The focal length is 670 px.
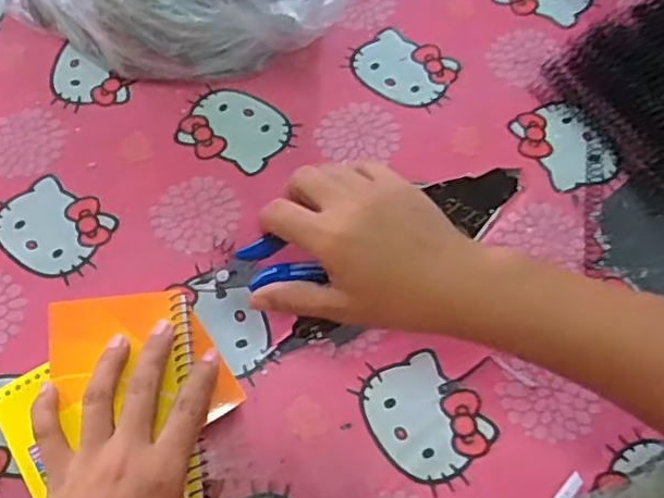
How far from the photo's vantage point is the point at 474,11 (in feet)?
2.07

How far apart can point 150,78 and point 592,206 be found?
0.36 metres

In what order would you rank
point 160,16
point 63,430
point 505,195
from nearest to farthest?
point 63,430, point 160,16, point 505,195

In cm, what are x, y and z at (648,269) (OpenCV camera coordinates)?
(22.4, 1.4, 53.8)

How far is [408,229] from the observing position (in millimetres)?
360

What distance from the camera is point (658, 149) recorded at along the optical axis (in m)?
0.56

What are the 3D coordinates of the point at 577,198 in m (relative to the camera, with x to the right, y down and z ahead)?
(0.181, -0.040, 0.554)

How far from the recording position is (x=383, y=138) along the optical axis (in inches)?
21.66

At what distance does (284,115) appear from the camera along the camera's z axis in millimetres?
544

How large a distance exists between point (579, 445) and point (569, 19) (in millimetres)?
370

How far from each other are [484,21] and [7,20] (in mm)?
422

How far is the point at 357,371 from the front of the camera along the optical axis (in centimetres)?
46.6

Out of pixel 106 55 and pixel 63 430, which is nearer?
pixel 63 430

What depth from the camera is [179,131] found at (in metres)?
0.52

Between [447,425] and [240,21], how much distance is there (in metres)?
0.32

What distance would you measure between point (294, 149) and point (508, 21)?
0.797ft

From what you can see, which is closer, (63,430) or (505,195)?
(63,430)

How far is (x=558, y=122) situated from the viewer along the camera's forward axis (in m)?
0.58

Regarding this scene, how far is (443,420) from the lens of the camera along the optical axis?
1.512ft

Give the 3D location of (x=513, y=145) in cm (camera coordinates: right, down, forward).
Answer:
(13.9, -8.5, 57.0)

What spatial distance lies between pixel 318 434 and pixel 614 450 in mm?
192

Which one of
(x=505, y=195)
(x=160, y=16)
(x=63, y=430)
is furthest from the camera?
(x=505, y=195)
